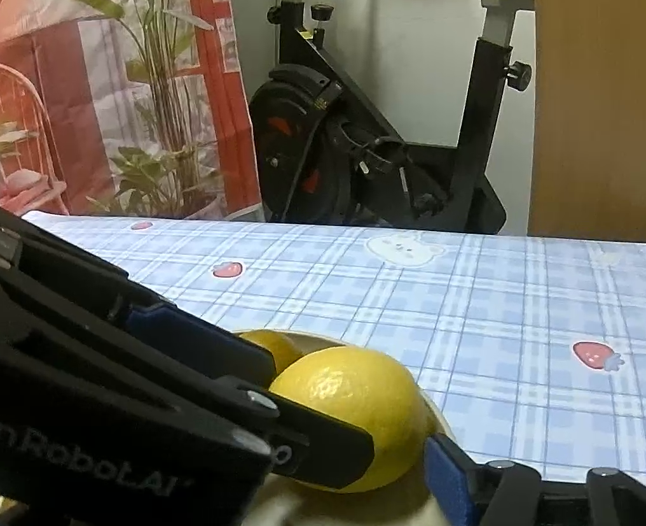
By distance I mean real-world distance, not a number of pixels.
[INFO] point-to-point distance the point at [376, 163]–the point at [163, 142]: 56.5cm
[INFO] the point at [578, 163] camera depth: 43.9cm
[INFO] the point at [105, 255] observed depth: 44.4cm
